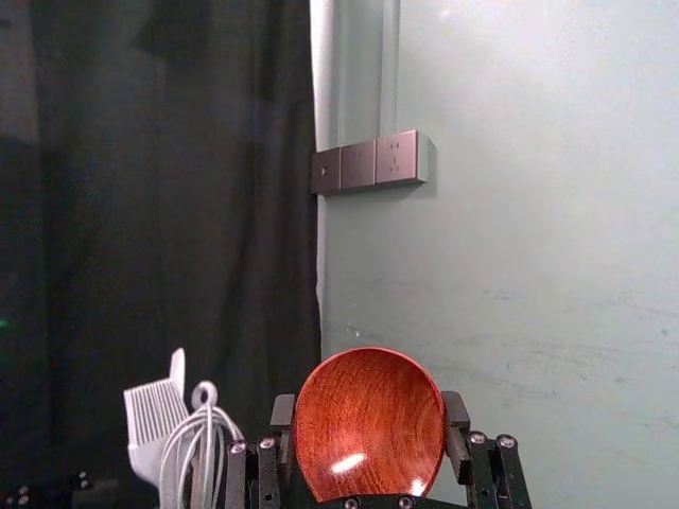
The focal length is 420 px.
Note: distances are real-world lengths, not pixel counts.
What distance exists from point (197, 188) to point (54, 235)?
0.824ft

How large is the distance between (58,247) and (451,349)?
26.49 inches

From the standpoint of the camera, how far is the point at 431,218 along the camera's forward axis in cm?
74.2

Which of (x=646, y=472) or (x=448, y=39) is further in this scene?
(x=448, y=39)

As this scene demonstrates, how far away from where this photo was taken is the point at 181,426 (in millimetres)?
223

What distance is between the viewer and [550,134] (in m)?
0.611

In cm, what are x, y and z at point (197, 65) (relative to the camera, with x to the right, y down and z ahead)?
(-27.0, -36.6, 79.7)

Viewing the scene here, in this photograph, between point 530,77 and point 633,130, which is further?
point 530,77

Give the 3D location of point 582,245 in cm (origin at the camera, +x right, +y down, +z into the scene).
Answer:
(34.2, -1.4, 58.0)

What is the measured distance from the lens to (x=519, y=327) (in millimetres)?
637

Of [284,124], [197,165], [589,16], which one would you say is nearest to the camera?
[589,16]

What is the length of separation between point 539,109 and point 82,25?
73.7 centimetres

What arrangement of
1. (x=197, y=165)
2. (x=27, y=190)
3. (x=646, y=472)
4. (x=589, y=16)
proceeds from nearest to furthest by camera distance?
(x=646, y=472)
(x=589, y=16)
(x=27, y=190)
(x=197, y=165)

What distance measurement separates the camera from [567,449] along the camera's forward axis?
588 millimetres

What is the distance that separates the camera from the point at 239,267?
2.785 ft

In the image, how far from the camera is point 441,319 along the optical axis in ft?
2.374

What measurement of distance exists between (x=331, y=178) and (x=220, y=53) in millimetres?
329

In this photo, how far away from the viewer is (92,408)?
719 millimetres

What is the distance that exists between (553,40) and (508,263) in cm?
33.5

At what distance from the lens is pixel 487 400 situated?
0.667 meters

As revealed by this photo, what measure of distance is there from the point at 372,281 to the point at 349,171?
22.2cm

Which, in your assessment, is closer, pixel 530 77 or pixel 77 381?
pixel 530 77

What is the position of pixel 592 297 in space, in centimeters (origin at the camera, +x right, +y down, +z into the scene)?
(35.0, 5.8, 57.1)
